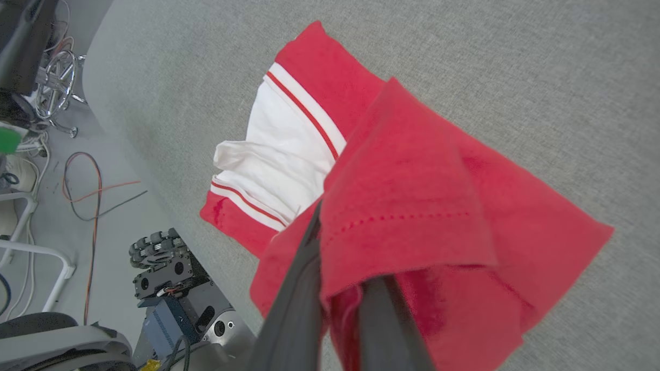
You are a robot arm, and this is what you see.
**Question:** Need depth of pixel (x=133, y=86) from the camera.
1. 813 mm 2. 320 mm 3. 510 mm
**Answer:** 2

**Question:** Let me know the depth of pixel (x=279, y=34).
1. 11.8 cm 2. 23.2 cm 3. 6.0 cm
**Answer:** 2

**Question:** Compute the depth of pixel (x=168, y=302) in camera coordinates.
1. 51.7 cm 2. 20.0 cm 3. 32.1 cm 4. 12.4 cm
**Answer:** 1

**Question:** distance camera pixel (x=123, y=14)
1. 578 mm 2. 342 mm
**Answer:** 2

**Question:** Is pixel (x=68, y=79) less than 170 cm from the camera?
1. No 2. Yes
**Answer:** 2

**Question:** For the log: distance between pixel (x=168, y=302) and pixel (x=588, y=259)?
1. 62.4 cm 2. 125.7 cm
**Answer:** 1

